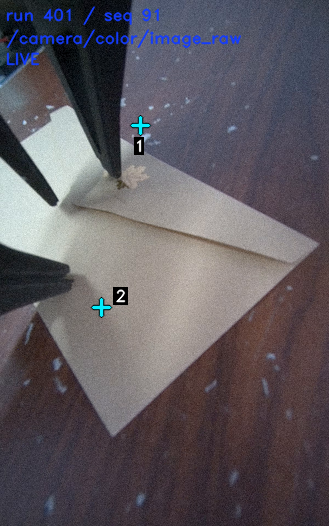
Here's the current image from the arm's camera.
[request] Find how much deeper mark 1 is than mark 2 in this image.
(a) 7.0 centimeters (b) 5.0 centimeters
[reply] b
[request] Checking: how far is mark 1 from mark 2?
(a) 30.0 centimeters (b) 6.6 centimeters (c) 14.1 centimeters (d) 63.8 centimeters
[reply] c
